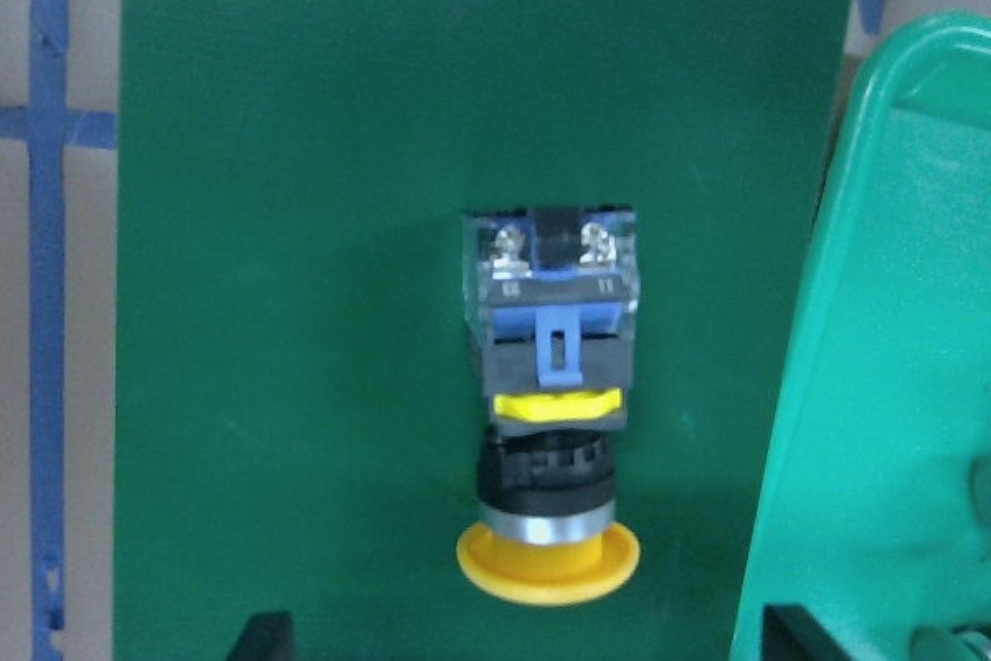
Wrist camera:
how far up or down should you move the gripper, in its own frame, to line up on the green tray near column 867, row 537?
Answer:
2.0 centimeters down.
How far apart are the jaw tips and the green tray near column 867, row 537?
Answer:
Approximately 16.8 centimeters.
